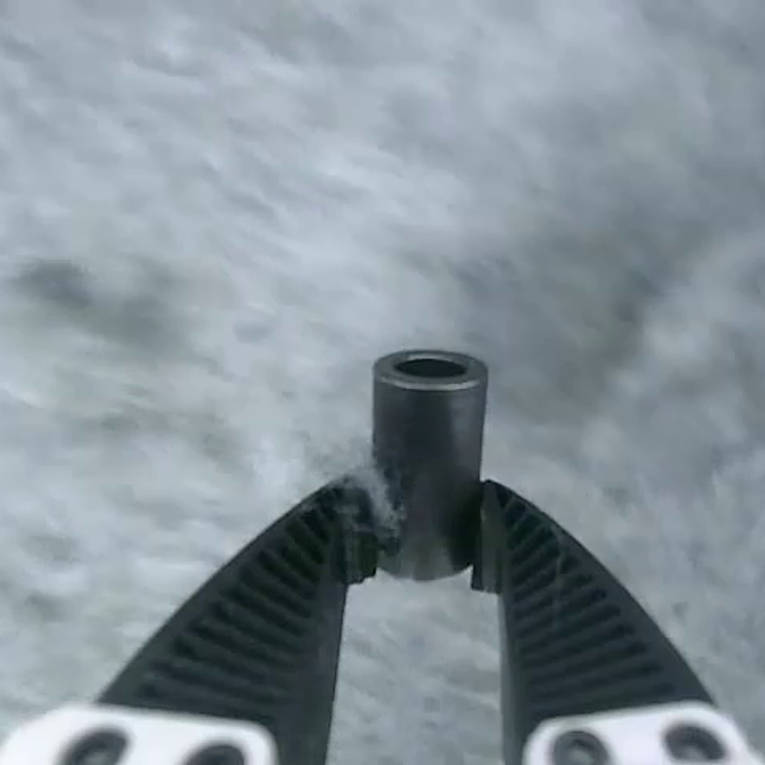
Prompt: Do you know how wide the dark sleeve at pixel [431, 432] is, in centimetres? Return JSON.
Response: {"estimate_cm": 1.7}

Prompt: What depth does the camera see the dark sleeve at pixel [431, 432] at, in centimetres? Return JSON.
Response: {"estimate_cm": 11.0}

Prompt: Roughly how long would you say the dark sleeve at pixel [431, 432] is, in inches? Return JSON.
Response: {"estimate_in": 1.5}

